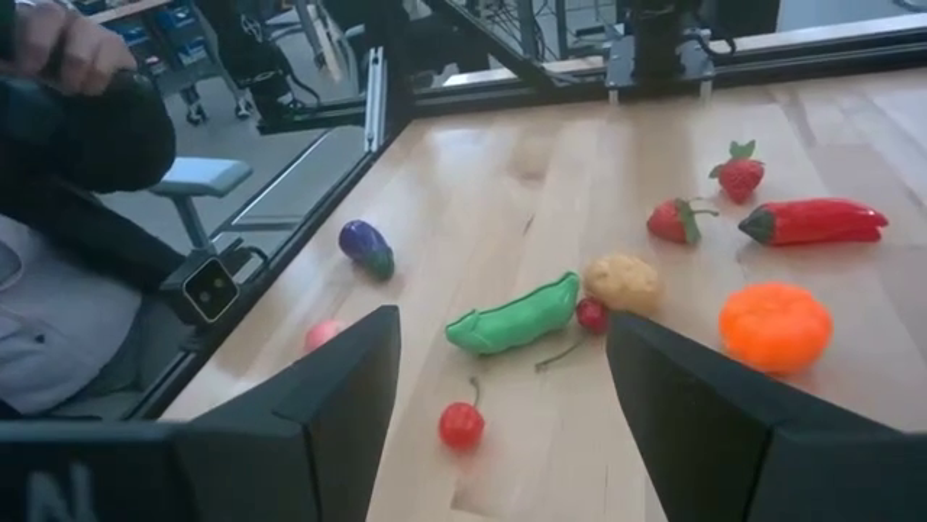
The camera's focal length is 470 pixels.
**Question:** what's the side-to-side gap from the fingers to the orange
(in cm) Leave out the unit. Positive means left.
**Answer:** -15.6

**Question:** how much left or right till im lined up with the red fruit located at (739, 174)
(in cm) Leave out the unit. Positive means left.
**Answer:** -21.9

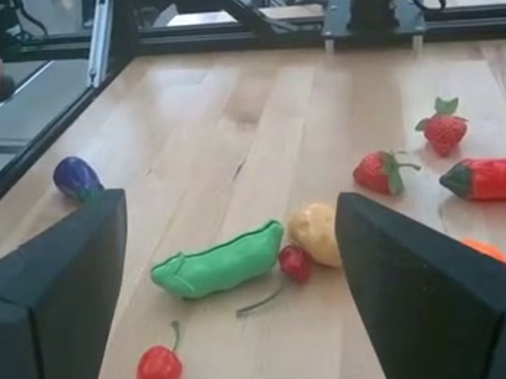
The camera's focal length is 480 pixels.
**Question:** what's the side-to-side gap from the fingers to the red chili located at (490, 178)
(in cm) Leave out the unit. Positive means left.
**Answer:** -21.0

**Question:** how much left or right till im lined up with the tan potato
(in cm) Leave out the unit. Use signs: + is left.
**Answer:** -7.4

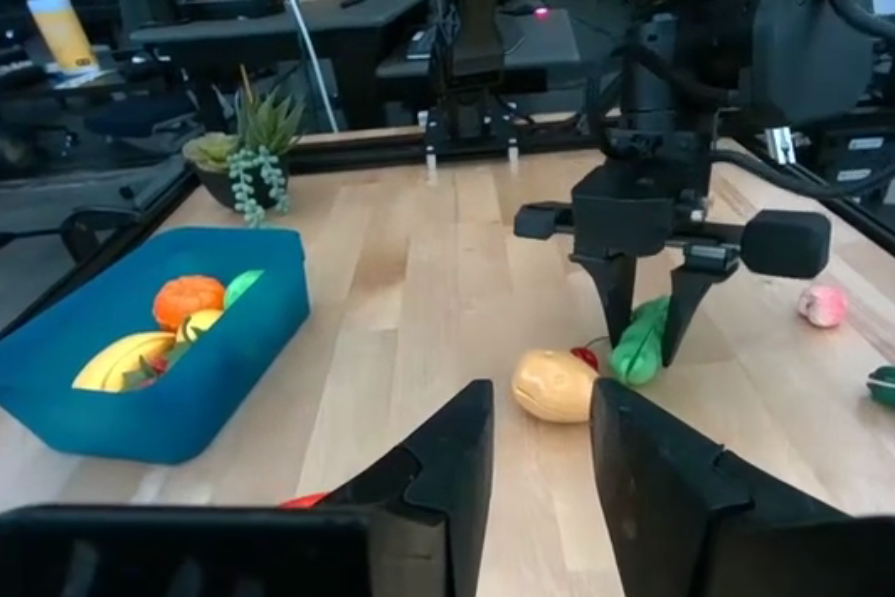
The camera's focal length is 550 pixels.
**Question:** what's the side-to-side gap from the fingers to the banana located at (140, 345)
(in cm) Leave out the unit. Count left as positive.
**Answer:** +25.4

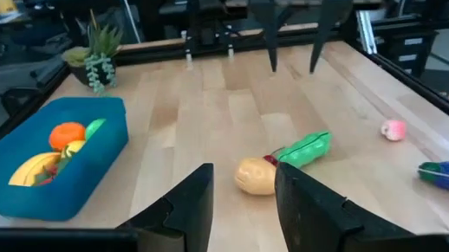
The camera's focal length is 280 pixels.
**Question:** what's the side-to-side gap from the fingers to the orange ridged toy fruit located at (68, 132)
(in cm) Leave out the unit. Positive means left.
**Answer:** +23.4

